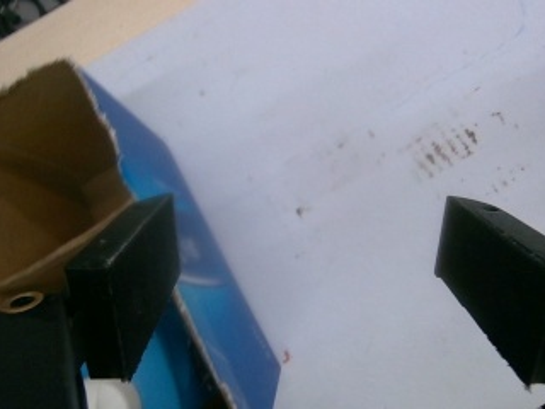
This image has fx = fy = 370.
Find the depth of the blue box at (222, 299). 11.0 inches
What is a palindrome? A palindrome is a word or phrase that reads the same forwards and backwards.
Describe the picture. An open blue cardboard box with a brown inside sits on a marked white surface, with black gripper fingers at the left and right.
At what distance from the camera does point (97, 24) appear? 16.3 inches
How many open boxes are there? One
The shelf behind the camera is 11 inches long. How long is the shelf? 11 inches
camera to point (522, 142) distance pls 13.7 inches
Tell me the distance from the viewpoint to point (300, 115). 14.4 inches
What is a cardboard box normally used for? Storing or carrying things
